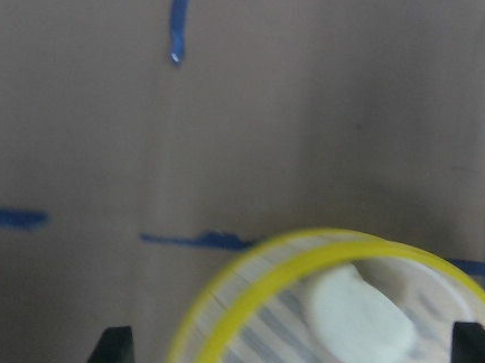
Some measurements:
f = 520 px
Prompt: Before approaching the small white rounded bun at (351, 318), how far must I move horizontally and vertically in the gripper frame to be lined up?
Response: right by 0.038 m and down by 0.035 m

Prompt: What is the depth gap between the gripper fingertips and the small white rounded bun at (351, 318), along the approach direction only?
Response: 0.094 m

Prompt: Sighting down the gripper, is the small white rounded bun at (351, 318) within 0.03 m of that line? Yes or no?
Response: no

